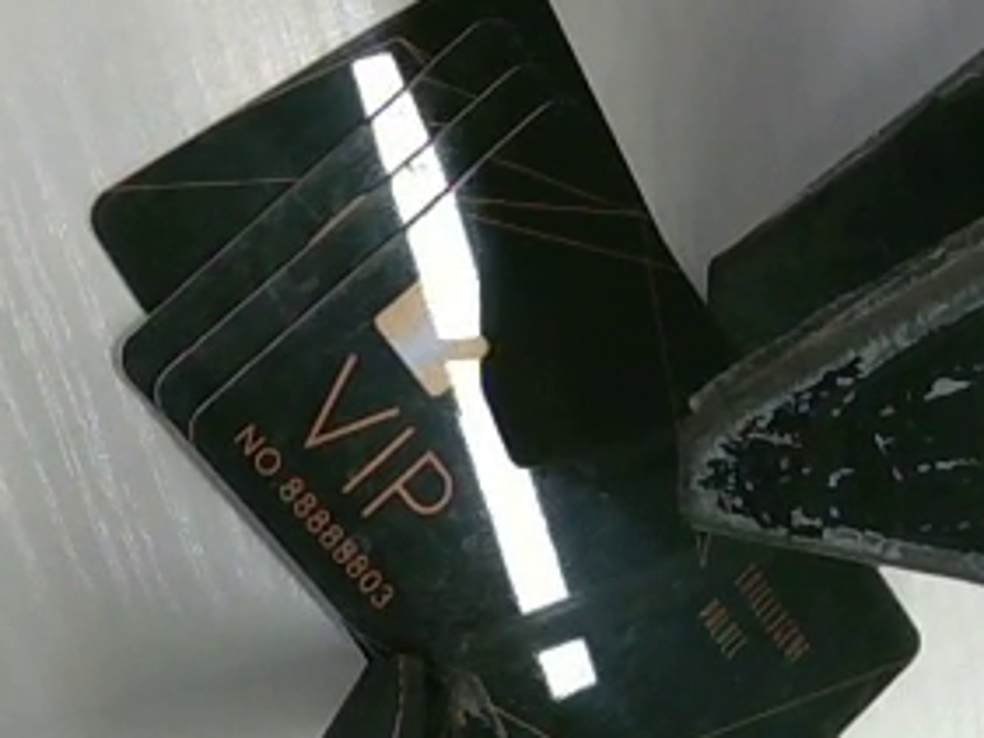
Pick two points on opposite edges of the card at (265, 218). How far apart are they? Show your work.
Real span: about 4.9 cm
Endpoints: (124, 345), (482, 26)
Span in the image = sqrt((482 - 124)^2 + (345 - 26)^2) = 480 px
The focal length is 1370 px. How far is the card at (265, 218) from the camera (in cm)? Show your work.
Depth = focal length * real span / span in the image = 1370 * 4.9 / 480 = 14.0 cm
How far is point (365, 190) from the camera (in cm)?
13.9
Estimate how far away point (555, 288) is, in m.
0.15
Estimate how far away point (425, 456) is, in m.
0.15
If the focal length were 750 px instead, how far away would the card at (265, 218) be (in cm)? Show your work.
Depth = focal length * real span / span in the image = 750 * 4.9 / 480 = 7.7 cm
